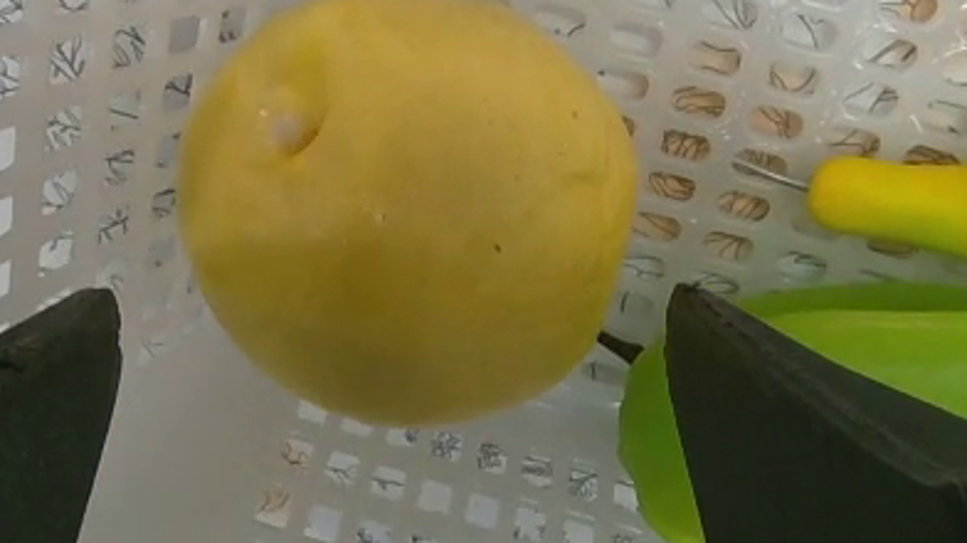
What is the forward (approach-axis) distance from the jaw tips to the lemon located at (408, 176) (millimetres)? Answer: 8
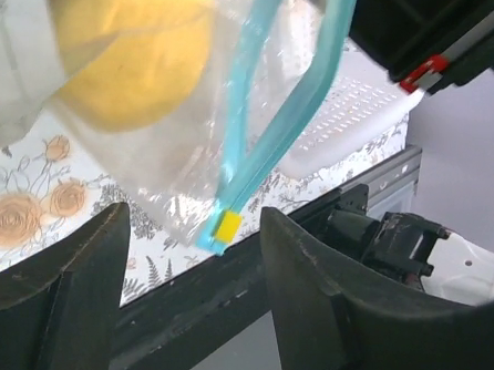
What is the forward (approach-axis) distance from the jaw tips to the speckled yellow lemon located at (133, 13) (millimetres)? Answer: 65
